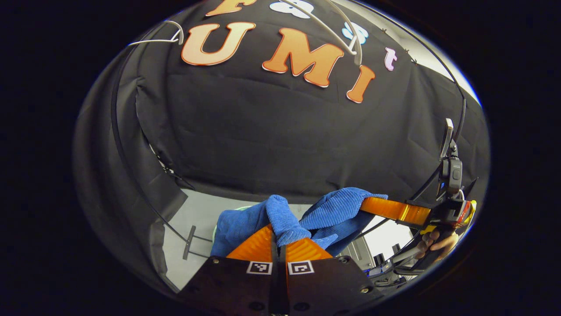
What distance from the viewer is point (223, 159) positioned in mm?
750

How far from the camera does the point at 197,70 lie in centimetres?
38.2

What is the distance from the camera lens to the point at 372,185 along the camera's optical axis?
1163 millimetres

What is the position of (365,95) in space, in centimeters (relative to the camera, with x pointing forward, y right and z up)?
(58.5, 47.5, 40.3)

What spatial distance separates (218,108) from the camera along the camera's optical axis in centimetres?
53.2

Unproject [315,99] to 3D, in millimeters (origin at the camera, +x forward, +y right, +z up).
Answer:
(596, 175, 331)

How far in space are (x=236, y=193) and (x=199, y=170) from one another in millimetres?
319

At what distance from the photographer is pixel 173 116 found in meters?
0.52

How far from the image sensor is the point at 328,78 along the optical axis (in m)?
0.54

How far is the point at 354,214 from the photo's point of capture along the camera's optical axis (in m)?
0.14

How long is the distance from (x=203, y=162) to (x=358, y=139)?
98.5 centimetres

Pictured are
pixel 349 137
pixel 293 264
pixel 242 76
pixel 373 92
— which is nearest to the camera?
pixel 293 264

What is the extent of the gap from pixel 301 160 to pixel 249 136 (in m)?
0.36

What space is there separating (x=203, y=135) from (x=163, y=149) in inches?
12.40

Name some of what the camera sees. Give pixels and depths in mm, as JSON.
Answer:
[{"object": "blue cloth", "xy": [280, 217], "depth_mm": 127}]

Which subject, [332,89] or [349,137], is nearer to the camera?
[332,89]

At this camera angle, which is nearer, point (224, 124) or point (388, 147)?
point (224, 124)

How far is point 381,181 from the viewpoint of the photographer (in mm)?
1101
